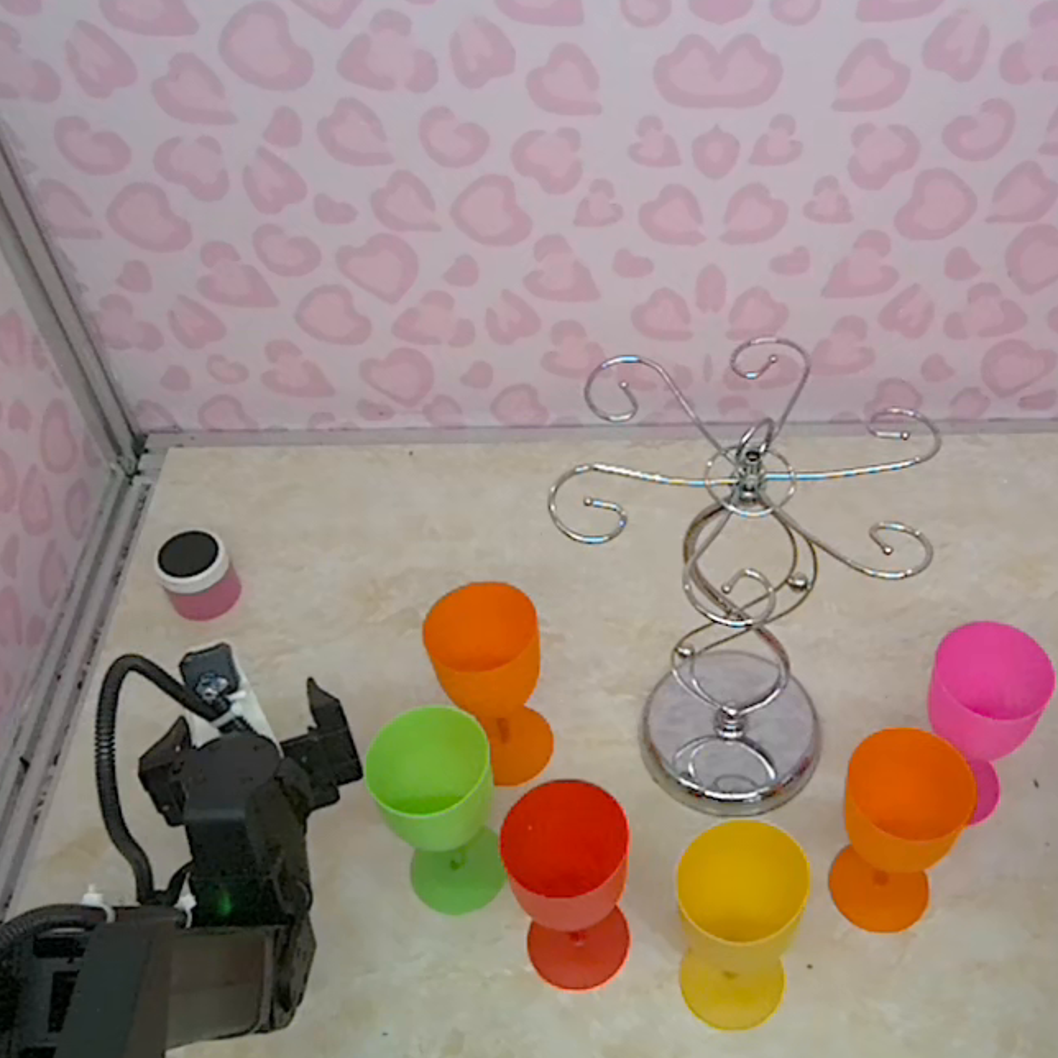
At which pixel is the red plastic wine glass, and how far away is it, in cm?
(564, 846), 80.0 cm
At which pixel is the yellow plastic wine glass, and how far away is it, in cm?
(743, 886), 81.4 cm
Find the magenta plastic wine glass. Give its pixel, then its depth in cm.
(988, 684), 89.4 cm
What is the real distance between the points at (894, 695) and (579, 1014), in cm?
36.7
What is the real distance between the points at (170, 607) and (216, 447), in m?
0.20
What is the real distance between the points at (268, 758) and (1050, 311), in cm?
82.0
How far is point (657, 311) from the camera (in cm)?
115.6
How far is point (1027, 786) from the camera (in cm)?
98.2
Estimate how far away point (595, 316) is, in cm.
115.8
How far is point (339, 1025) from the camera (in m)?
0.87
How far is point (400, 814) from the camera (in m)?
0.79
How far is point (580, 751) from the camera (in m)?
1.00
